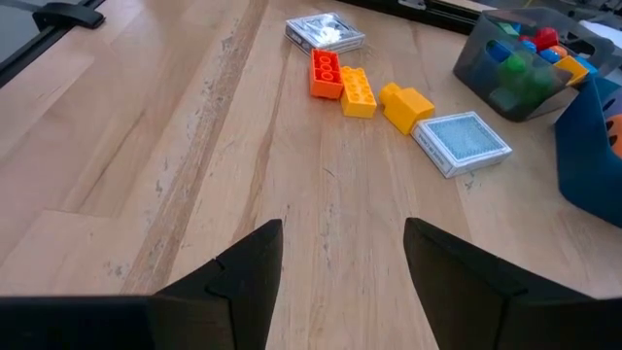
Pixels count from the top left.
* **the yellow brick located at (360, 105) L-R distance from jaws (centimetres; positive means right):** 3.9
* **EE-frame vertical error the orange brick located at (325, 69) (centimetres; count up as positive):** 4.5
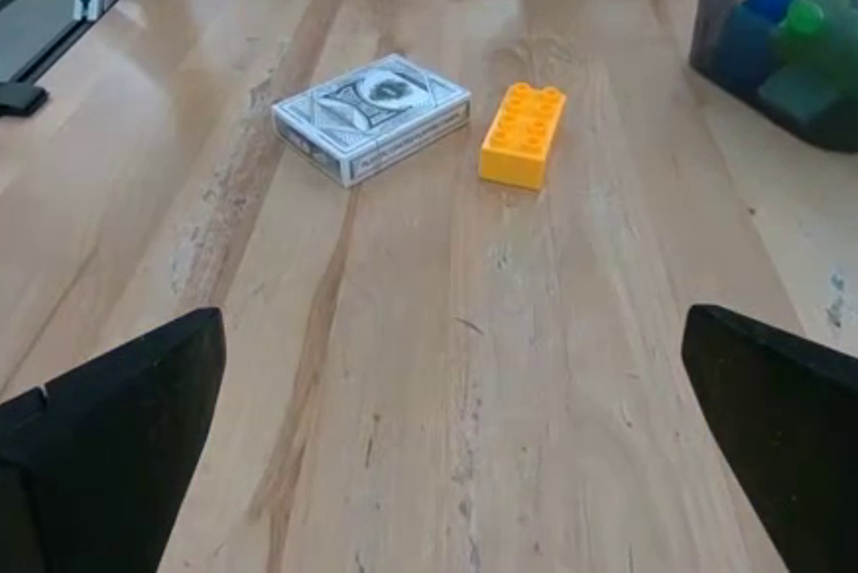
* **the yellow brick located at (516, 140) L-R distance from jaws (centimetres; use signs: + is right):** 5.1
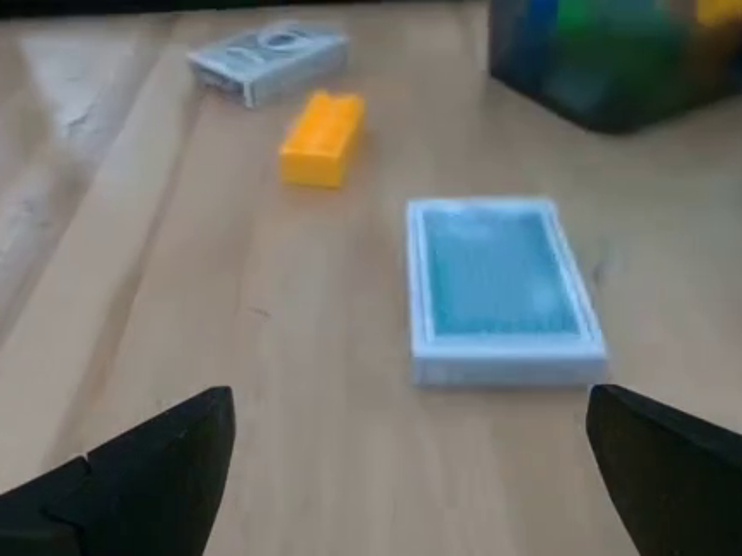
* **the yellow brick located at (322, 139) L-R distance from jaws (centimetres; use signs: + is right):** -2.9
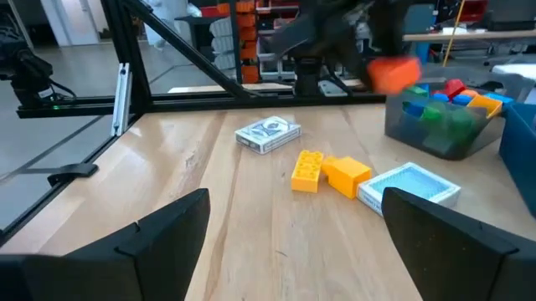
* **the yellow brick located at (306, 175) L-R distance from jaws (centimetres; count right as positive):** 3.3
